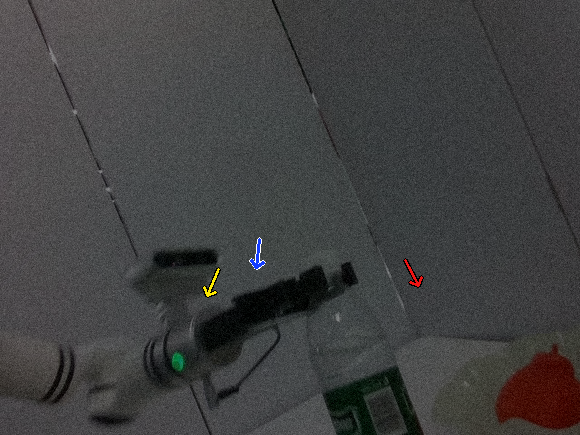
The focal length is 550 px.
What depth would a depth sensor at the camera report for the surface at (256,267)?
95 centimeters
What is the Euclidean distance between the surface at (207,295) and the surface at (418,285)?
37 centimeters
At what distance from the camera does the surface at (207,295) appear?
91 centimeters
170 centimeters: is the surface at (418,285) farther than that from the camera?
Nope
